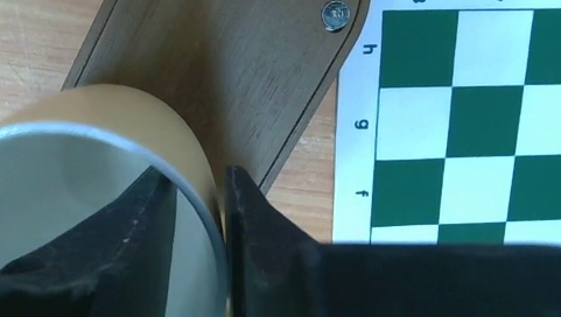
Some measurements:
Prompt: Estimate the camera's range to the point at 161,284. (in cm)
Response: Looks like 11.3cm.

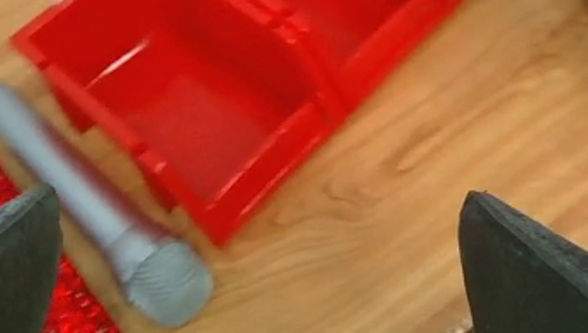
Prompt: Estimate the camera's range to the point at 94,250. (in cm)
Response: Looks like 45.9cm.

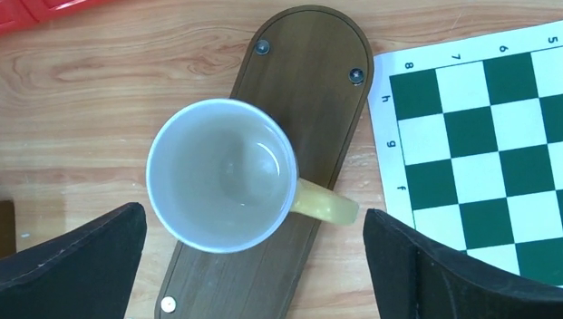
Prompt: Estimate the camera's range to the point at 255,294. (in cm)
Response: Looks like 30.1cm.

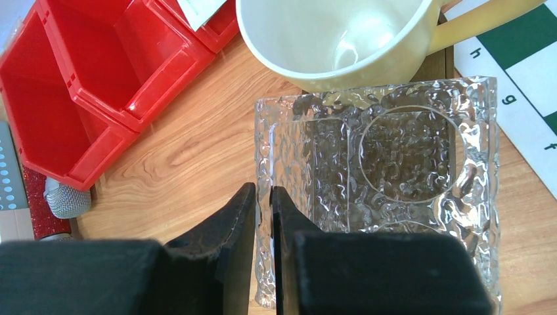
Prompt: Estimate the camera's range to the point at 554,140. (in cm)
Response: Looks like 17.0cm.

